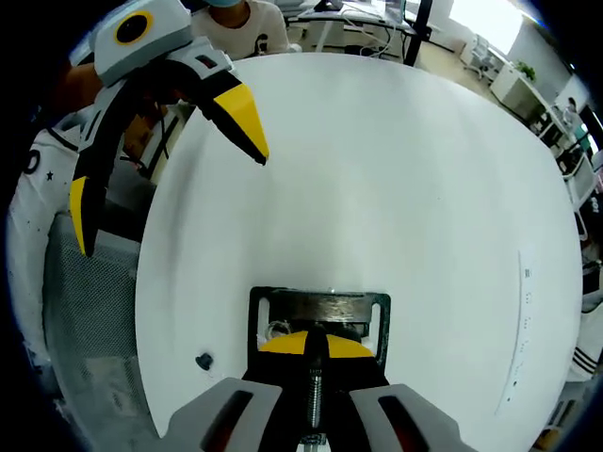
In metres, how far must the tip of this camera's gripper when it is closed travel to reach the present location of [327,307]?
0.023

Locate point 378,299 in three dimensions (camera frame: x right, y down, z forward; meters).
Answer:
(0.067, 0.061, 0.183)

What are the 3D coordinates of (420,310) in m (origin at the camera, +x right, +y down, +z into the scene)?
(0.118, 0.077, 0.181)

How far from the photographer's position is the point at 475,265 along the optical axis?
189mm

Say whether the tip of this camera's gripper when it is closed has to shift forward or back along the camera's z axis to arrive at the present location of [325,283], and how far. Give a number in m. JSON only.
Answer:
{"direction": "forward", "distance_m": 0.067}

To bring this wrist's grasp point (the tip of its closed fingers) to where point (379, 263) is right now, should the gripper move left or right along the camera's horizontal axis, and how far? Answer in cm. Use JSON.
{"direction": "right", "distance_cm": 6.6}

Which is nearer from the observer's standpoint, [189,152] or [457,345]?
[457,345]

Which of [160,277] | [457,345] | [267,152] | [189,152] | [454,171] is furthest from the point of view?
[189,152]

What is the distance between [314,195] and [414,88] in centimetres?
33.1

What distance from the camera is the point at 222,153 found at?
23.9cm

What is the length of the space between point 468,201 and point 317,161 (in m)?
0.216

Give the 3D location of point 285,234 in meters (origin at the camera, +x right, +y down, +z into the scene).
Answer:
(-0.026, -0.004, 0.207)

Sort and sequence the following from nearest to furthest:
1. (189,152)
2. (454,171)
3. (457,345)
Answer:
1. (457,345)
2. (454,171)
3. (189,152)

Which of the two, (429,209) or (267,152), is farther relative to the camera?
(429,209)

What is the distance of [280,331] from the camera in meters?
0.138

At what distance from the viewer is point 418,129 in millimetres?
243

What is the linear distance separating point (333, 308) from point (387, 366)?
10.6 cm

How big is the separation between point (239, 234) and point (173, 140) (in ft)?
5.166

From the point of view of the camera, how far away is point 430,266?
192 millimetres

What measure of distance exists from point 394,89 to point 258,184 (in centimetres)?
30.6

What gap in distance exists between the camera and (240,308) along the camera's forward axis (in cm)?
18.8

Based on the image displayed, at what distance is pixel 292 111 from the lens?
0.836ft

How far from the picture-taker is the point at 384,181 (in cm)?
22.0

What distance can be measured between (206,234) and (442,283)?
0.903ft

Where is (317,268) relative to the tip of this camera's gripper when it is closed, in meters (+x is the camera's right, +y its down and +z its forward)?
(0.003, -0.031, 0.071)

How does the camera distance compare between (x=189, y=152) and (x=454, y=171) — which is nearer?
(x=454, y=171)

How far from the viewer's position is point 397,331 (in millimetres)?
177
